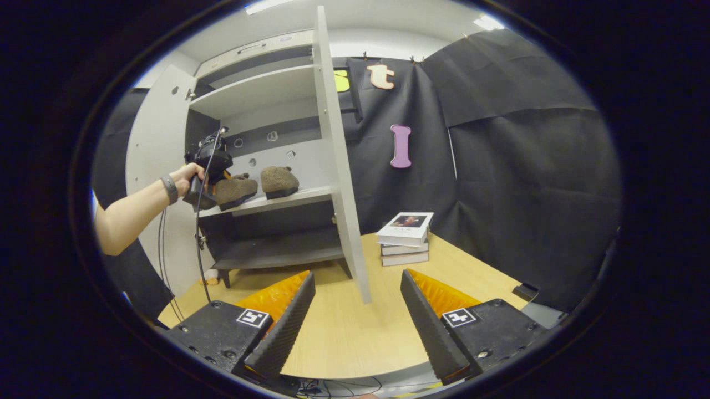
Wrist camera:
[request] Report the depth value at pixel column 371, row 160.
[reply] 95.1 cm
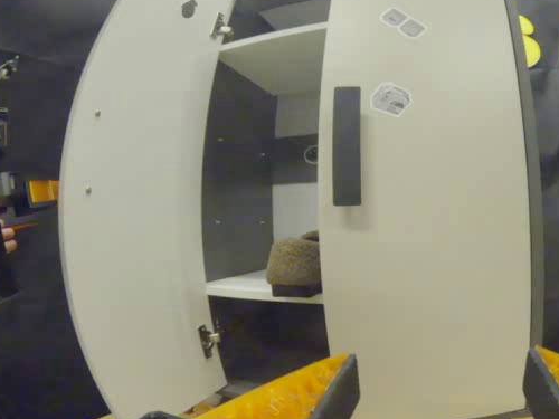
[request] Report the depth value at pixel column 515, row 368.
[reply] 34.8 cm
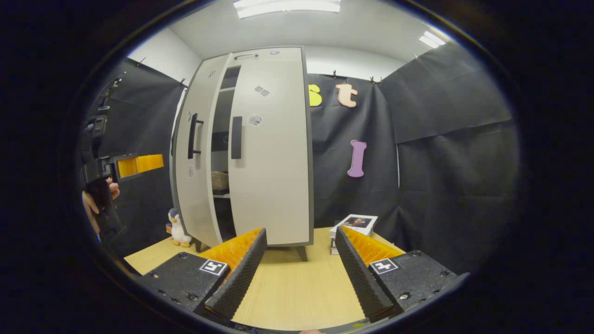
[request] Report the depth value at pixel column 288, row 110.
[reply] 46.7 cm
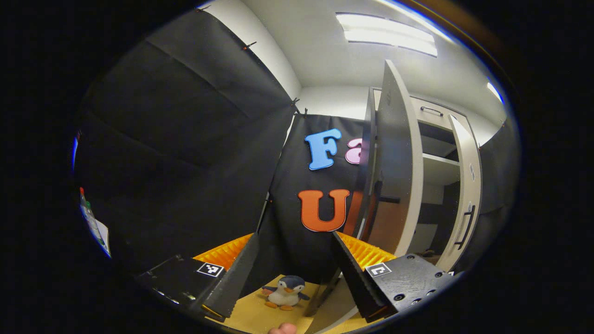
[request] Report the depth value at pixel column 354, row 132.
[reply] 102.1 cm
